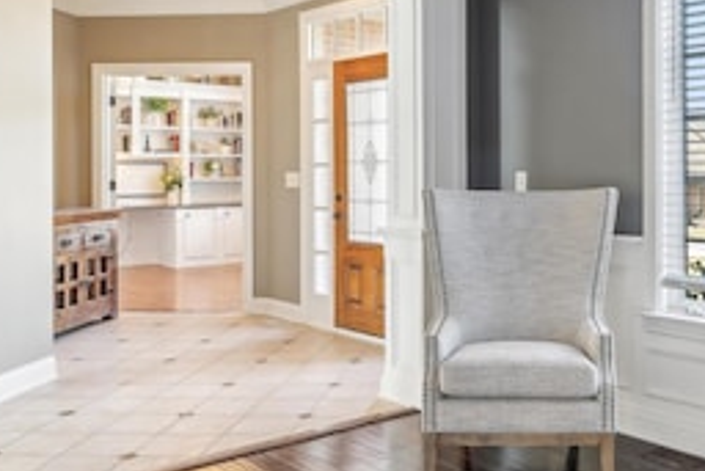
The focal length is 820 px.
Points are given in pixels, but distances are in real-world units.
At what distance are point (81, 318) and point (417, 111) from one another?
4.03 meters

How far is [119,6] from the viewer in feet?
25.5

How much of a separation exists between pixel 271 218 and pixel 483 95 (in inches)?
130

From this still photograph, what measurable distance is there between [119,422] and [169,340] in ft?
7.07

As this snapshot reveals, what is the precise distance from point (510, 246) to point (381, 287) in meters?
2.56

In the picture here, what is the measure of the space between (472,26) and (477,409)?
7.60 feet

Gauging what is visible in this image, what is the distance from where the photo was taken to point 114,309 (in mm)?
7731

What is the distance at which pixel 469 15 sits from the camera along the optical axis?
14.9 ft

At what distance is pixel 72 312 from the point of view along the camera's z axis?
7.13m

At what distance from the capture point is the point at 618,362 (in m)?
3.87

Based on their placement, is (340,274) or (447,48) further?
(340,274)

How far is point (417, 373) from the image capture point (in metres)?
4.53

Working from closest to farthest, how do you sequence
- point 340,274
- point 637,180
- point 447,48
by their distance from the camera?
point 637,180 → point 447,48 → point 340,274

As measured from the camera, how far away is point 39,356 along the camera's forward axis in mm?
5426

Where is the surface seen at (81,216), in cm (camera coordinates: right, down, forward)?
(-212, -18, 708)

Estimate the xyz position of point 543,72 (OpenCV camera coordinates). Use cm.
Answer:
(103, -87, 419)

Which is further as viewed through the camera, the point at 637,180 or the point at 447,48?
the point at 447,48

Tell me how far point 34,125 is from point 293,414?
2385 mm

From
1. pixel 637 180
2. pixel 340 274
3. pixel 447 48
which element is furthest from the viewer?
pixel 340 274

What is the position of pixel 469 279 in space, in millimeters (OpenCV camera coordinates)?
(555, 198, 3717)

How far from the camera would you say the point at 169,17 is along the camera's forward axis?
25.3 ft

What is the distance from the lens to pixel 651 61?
3.60m
